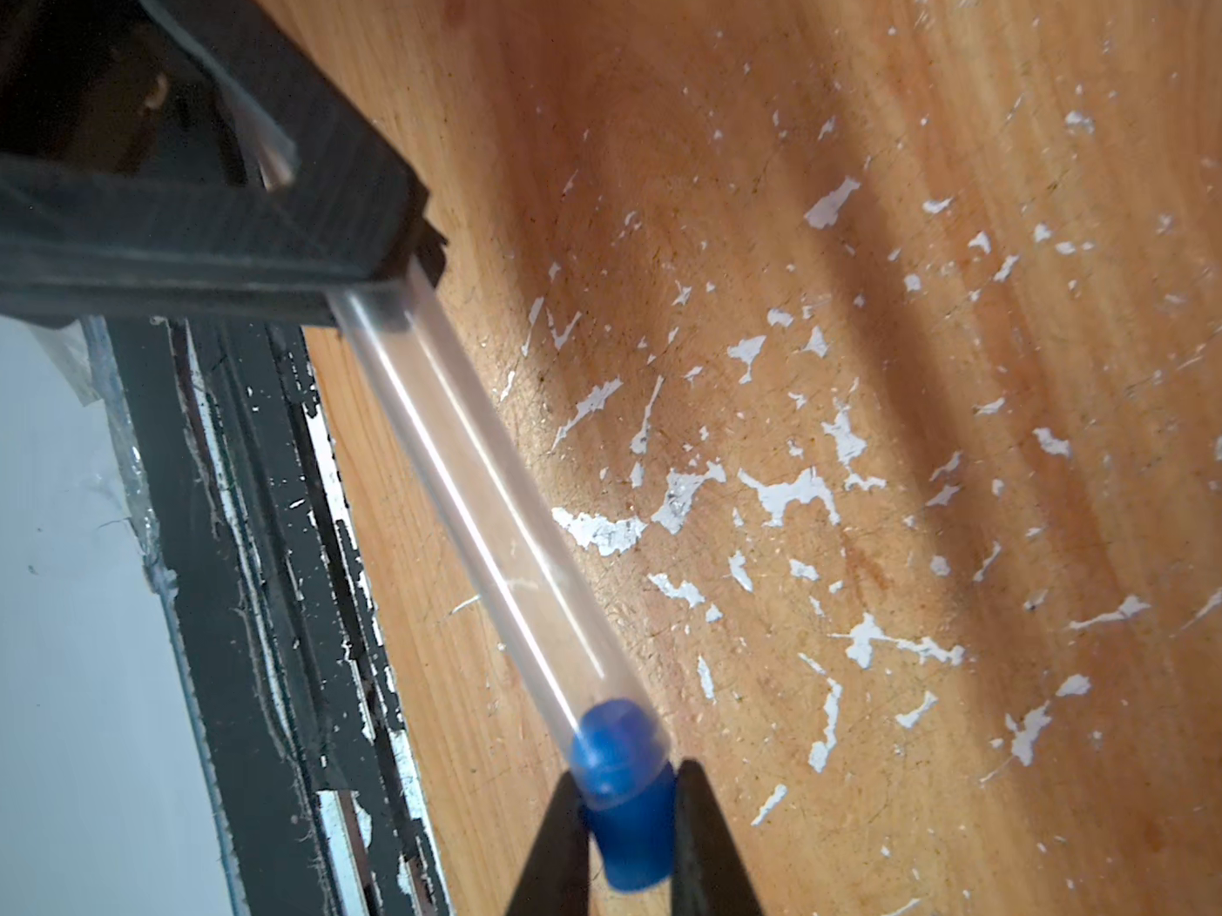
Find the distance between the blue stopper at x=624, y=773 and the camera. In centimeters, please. 8.1 cm
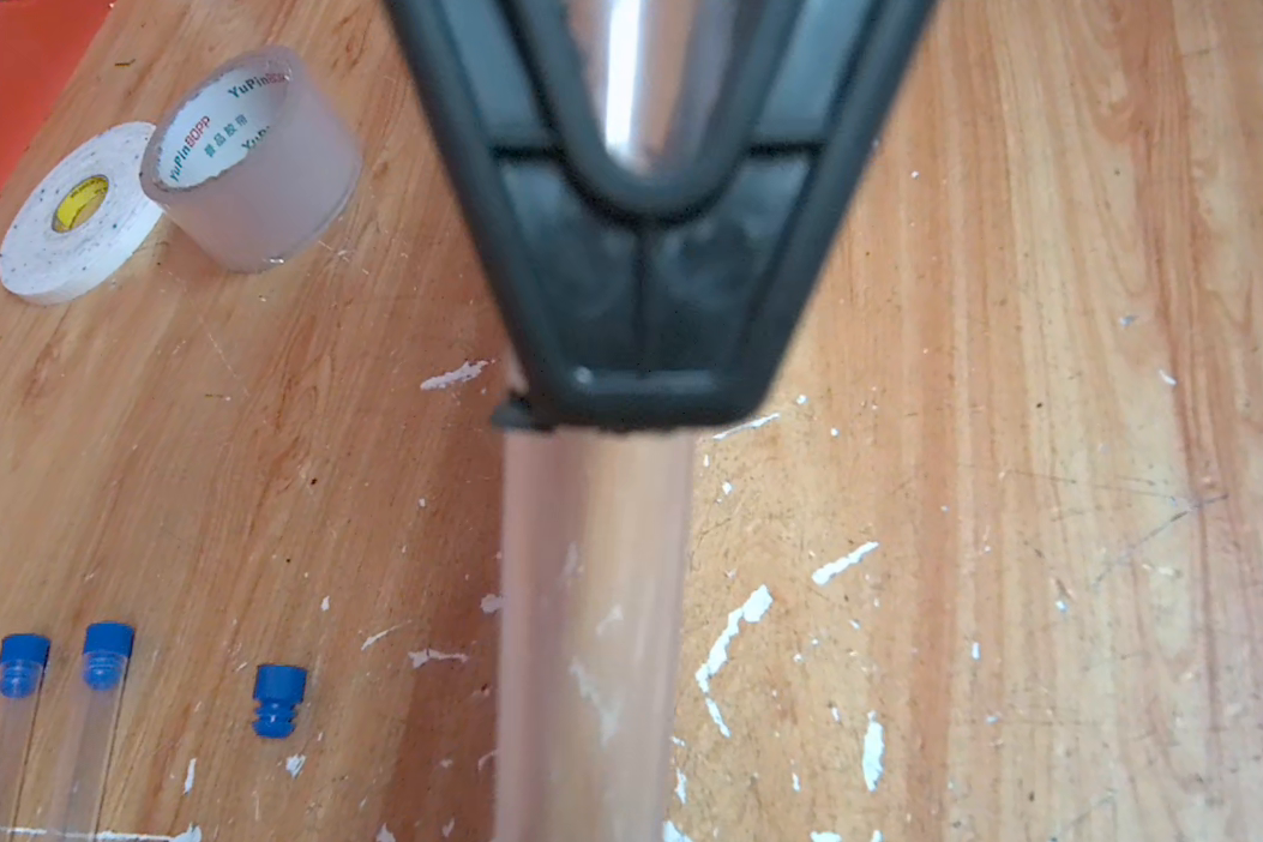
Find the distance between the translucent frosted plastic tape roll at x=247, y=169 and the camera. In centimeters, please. 35.6 cm
